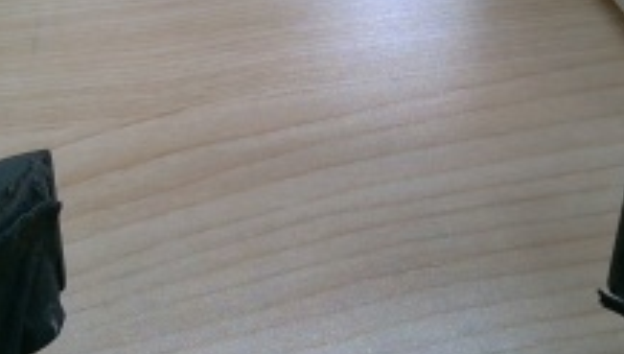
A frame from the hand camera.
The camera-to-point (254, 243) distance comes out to 135 mm.
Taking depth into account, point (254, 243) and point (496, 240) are 51 mm apart.
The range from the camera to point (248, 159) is 150 mm.
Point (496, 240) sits 135 mm from the camera.
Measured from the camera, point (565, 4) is 184 mm away.
